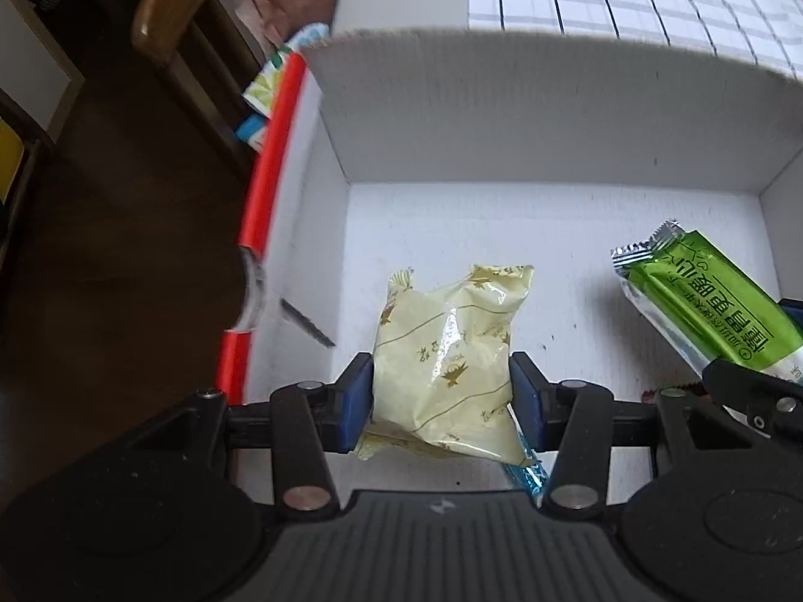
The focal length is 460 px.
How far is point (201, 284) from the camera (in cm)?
102.6
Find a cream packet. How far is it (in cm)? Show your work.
Position in the image: (441, 388)
Edges: (444, 286), (444, 453)
Apparent size = 453 − 286 = 167 px
Actual size ≈ 5.1 cm
Distance from the camera = focal length × actual size / apparent size = 460 × 5.1 / 167 = 14.0 cm
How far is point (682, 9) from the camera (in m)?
0.34
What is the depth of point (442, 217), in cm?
25.8
